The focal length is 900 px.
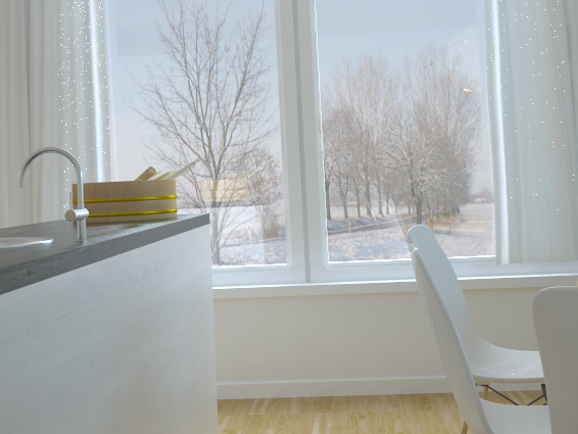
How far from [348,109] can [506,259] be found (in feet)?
3.50

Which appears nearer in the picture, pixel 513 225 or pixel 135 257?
pixel 135 257

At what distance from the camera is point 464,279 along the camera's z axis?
4476 mm

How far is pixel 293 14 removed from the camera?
182 inches

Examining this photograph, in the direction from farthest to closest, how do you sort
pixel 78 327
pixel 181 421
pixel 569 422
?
pixel 181 421 > pixel 78 327 > pixel 569 422

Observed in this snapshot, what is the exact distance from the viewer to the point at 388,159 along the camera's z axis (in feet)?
15.1

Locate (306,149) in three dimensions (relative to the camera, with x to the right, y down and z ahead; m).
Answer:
(0.09, -0.34, 4.60)

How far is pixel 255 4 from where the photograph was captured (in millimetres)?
4617

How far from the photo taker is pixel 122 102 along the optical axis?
4.68 metres

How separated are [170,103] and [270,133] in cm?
55

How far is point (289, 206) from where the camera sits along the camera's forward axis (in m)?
4.64

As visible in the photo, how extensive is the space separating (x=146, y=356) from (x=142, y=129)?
247 cm

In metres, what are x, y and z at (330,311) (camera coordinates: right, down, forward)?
(0.20, 0.46, 4.57)

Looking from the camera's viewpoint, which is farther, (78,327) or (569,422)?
(78,327)

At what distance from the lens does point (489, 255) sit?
460cm

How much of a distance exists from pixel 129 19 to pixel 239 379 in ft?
6.31

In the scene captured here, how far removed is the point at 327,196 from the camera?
15.2 ft

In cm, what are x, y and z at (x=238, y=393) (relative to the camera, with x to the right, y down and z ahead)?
(-25, 86, 461)

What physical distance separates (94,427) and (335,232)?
9.32 feet

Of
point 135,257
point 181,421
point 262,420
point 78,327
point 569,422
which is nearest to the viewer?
point 569,422

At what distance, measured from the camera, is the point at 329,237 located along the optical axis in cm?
465

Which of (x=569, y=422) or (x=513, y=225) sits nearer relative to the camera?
(x=569, y=422)

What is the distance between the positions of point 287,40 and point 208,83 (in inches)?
18.4
